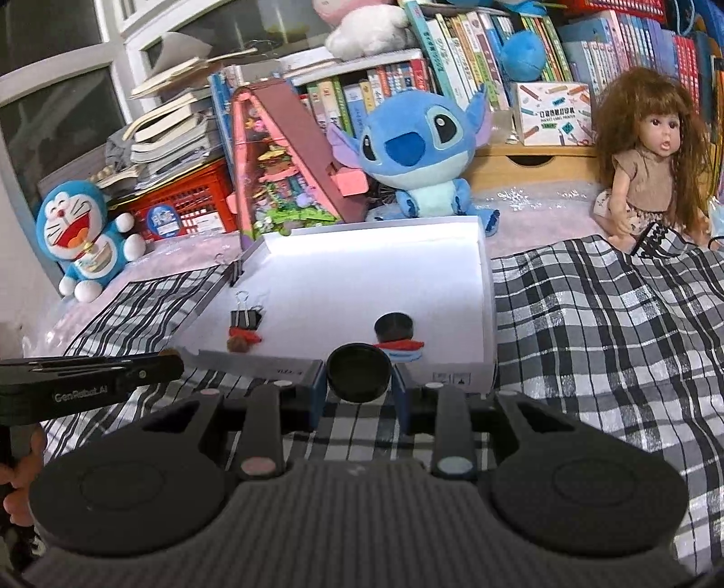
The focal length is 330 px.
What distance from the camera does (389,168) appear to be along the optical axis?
0.379 metres

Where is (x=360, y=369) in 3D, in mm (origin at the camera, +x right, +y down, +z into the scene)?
(2, 38, 153)

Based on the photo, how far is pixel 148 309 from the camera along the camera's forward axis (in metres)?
0.430

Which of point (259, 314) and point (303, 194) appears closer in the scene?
point (259, 314)

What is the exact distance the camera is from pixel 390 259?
38.7 cm

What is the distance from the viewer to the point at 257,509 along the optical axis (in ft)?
0.144

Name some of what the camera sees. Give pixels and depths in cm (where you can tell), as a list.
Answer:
- long-haired doll [652,149]
- blue plush [416,149]: 35.0 cm
- black round cap [359,372]: 15.2 cm
- black-and-white checked cloth [588,317]: 24.2 cm
- similar black cap [395,327]: 28.9 cm

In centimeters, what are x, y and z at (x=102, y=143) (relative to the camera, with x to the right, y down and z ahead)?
(-64.7, -36.8, 61.7)

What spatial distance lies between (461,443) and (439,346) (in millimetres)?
213

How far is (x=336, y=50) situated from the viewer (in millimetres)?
444

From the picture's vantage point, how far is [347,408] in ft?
0.794

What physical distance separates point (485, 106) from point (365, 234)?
0.770 feet

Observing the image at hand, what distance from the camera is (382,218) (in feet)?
1.608

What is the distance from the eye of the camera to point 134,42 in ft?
1.876

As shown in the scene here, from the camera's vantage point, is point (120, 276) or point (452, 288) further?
point (120, 276)

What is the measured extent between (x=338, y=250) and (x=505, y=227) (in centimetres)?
21.9

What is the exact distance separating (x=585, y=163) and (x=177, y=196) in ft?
2.325

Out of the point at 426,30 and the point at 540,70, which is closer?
the point at 540,70
